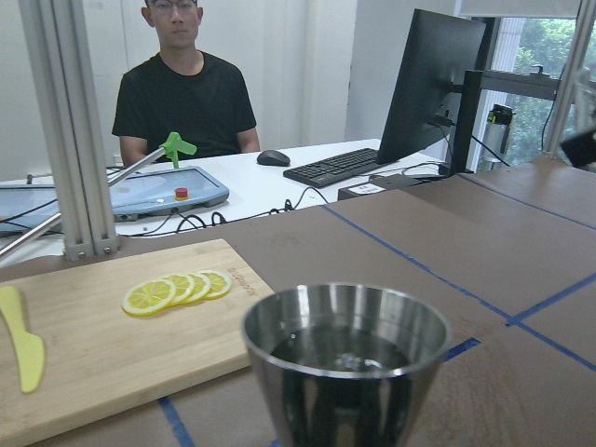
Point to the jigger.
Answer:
(345,358)

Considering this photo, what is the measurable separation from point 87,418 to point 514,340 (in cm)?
43.7

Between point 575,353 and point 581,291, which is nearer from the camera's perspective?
point 575,353

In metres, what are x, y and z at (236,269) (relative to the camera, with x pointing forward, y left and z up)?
(0.559, 0.081, -0.056)

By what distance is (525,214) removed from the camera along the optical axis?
837 mm

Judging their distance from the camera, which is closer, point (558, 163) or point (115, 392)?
point (115, 392)

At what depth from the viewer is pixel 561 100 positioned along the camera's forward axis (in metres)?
1.128

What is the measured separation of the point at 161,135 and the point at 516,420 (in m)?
1.432

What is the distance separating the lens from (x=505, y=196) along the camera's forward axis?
93.2cm

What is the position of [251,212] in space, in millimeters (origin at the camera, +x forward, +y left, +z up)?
(1019, 110, 31)

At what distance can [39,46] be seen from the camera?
468 mm

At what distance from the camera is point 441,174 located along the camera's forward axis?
131.6 cm

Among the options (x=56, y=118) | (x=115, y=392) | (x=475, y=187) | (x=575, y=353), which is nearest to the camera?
(x=115, y=392)

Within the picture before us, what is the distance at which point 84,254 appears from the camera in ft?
1.889

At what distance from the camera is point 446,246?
0.691 metres

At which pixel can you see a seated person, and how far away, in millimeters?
[186,93], 1539 millimeters

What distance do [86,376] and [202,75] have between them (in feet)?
4.483

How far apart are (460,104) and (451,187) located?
0.264 metres

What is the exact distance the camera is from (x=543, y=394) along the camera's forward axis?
41.3 cm
